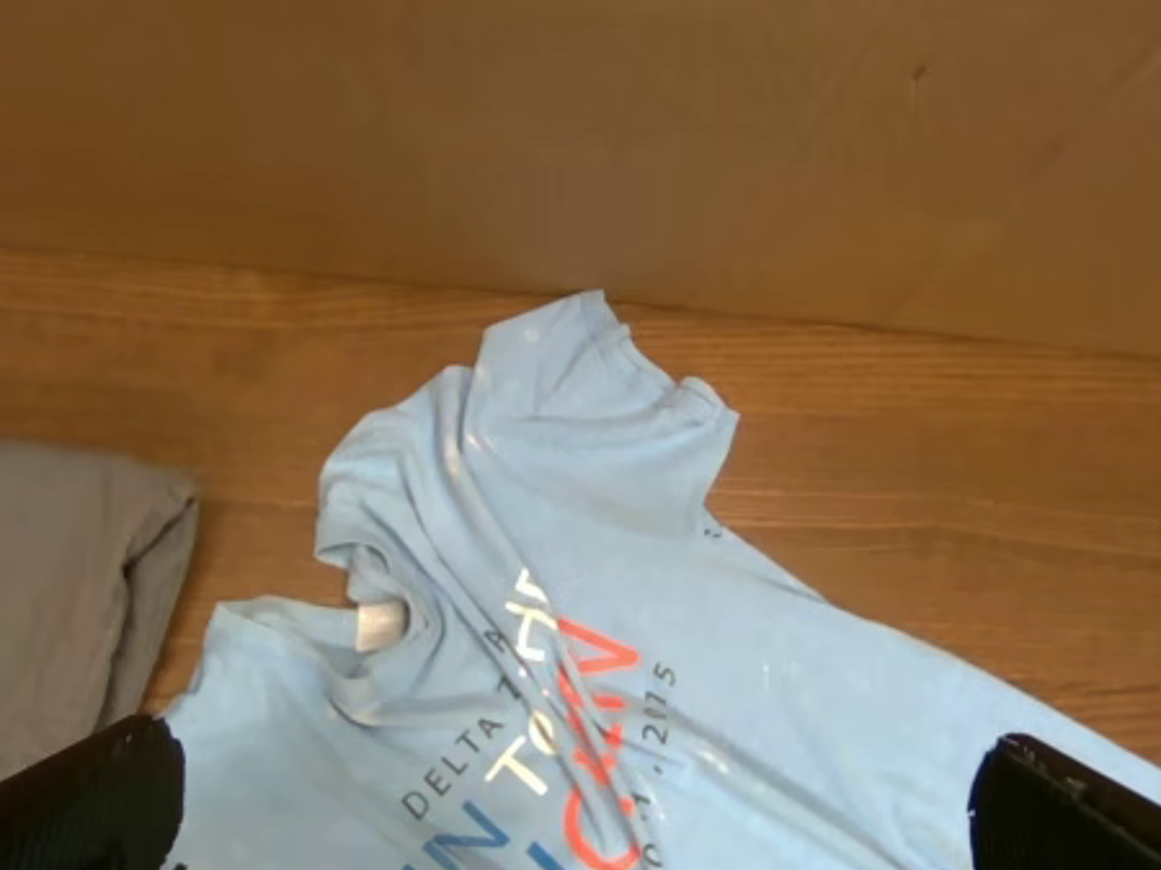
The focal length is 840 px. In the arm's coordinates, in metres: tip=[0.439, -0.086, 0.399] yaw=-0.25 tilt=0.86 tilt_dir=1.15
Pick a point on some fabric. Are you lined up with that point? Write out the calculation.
Fabric: at (641, 747)
Spot straight below the gripper: (439, 800)
Offset right in the picture ≈ 0.116 m
Offset up in the picture ≈ 0.031 m
Picture right, in the arm's axes = (cos(yaw), sin(yaw)) = (cos(-0.25), sin(-0.25)) = (0.969, -0.247)
Picture up, in the arm's axes = (-sin(yaw), cos(yaw)) = (0.247, 0.969)
Move = offset right · picture right + offset up · picture up = 0.116 · (0.969, -0.247) + 0.031 · (0.247, 0.969) = (0.120, 0.001) m
Target = tip + move = (0.439, -0.086) + (0.120, 0.001) = (0.559, -0.085) m
Length of the move = √(0.120² + 0.001²) = 0.120 m
Lined up (within 0.02 m)? 0.120 ≥ 0.02, so no
